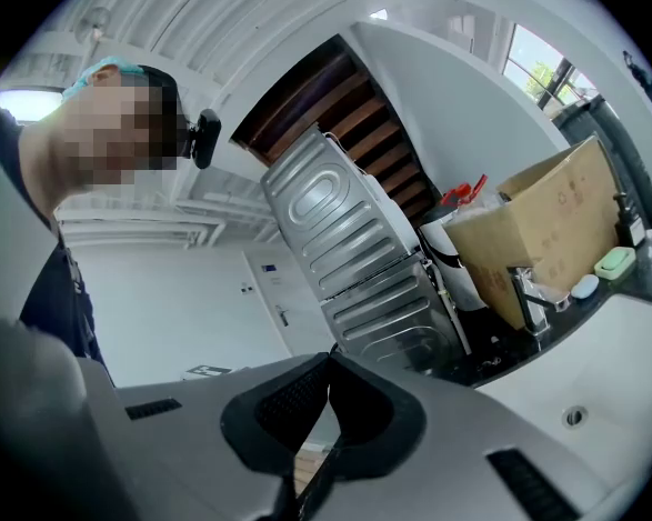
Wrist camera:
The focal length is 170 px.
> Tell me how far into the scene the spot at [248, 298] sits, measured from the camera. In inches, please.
82.7 in
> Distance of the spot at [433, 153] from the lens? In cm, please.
137.9 cm
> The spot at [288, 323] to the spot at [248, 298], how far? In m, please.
0.699 m
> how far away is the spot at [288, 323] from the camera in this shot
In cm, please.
236.2 cm
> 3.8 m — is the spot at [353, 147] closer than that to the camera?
yes
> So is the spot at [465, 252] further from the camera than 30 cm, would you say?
yes
